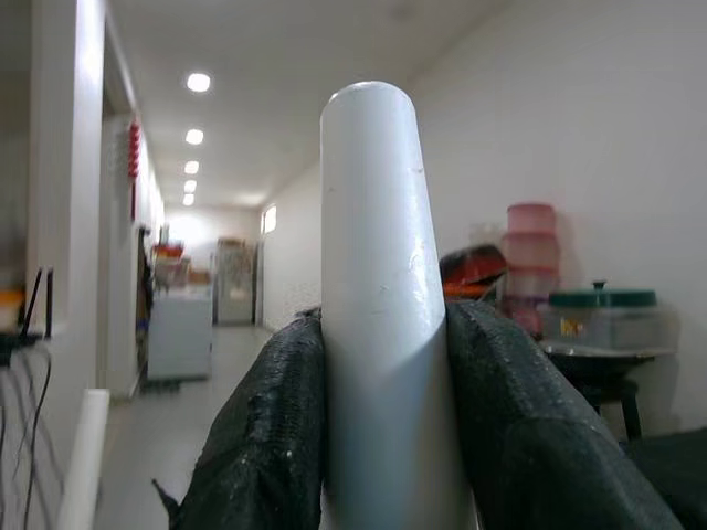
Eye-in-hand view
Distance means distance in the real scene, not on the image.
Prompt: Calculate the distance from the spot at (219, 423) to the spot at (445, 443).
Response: 4cm

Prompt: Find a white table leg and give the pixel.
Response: (380, 277)

